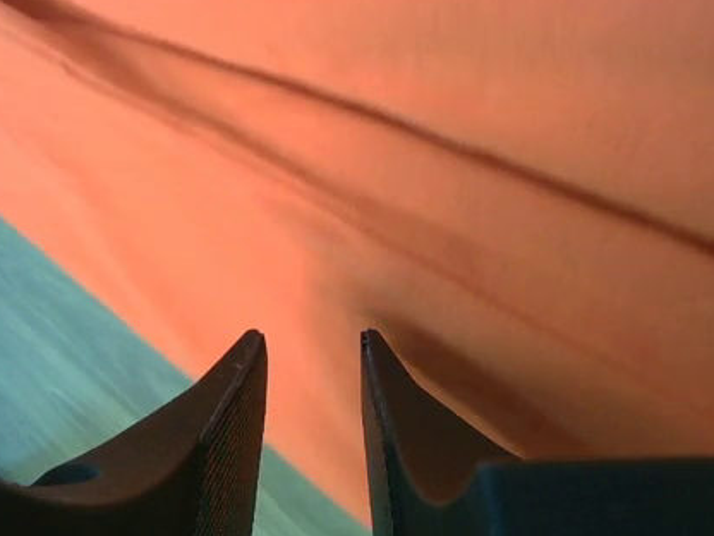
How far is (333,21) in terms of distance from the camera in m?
0.130

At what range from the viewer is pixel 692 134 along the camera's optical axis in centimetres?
9.3

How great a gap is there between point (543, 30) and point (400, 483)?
7.1cm

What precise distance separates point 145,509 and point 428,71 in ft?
0.291

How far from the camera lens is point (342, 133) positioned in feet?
0.464

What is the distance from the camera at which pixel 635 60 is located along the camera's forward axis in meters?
0.094

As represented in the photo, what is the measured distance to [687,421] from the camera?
11.0cm

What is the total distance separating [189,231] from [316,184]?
63mm

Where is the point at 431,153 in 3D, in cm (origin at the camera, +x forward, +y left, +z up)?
(12.7, -1.4, 2.2)

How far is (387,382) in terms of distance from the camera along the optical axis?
111 millimetres

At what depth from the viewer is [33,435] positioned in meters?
0.428

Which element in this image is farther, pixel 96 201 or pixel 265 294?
pixel 96 201

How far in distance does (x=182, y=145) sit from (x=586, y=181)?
11.4cm

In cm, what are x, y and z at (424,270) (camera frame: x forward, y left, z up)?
(13.7, -1.4, 0.0)

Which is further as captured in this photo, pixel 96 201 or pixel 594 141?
pixel 96 201

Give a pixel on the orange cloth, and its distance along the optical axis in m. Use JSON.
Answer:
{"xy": [471, 64], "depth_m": 0.114}

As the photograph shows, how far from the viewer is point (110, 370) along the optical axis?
295 mm

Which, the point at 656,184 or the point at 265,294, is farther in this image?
the point at 265,294
